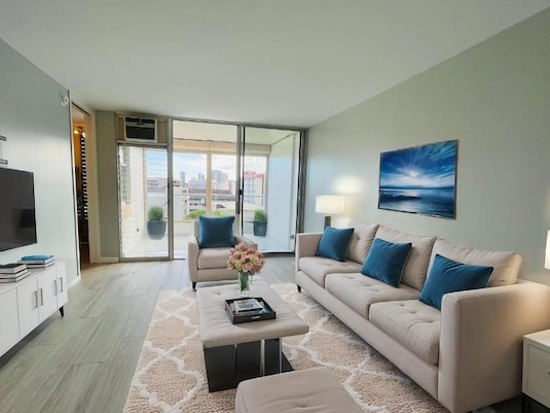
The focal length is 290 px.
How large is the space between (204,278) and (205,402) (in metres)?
2.11

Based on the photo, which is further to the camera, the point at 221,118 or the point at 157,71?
the point at 221,118

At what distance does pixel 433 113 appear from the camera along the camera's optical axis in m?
3.10

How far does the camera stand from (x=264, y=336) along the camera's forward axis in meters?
1.88

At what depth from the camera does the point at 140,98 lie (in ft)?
13.6

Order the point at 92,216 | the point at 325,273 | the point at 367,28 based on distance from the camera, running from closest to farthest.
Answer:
1. the point at 367,28
2. the point at 325,273
3. the point at 92,216

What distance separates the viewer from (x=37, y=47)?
264 cm

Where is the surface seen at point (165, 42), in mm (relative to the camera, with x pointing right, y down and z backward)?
(-965, -1415, -2583)

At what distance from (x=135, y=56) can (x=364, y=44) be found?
6.95 ft

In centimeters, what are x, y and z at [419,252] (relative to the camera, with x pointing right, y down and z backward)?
(131, 43, -277)

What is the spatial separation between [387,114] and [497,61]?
130 centimetres

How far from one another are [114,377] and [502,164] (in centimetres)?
331

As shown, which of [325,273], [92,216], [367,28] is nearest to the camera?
[367,28]

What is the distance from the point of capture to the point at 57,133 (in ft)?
11.4

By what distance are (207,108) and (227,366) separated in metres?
3.74

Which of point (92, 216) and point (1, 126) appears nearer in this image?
point (1, 126)

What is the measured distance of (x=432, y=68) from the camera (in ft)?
10.2

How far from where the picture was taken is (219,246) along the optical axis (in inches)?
163

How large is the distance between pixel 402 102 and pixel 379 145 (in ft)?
1.80

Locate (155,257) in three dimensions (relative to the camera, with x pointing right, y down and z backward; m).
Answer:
(-2.20, 0.95, -5.23)

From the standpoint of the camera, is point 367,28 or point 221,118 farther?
point 221,118

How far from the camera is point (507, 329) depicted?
5.81ft

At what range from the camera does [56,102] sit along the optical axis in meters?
3.45
